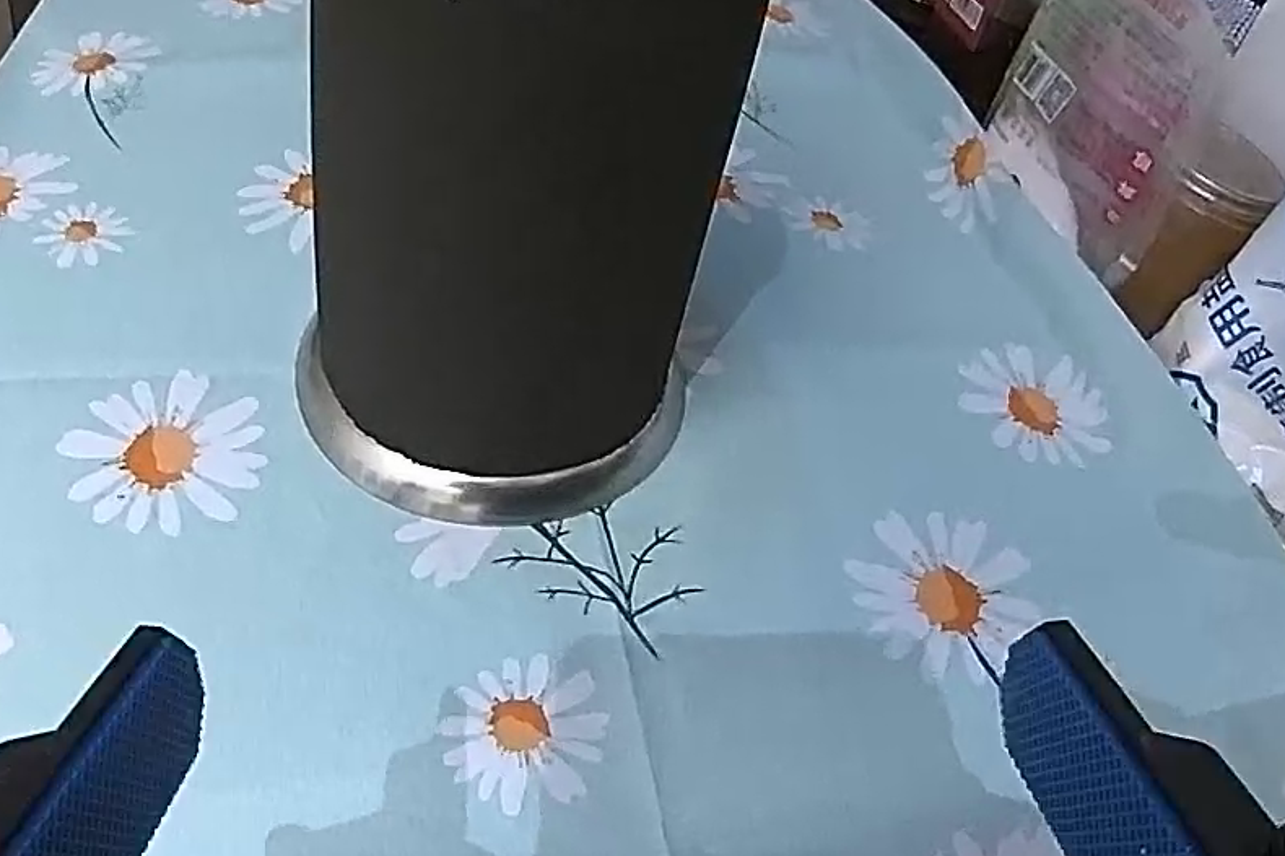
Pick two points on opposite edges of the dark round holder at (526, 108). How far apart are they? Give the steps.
Physical size ~ 9.5 cm
Edges: (317, 173), (717, 185)
Size in the image = sqrt((717 - 317)**2 + (185 - 173)**2) = 400 px
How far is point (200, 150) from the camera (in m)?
0.379
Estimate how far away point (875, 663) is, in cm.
26.1
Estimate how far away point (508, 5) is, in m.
0.179
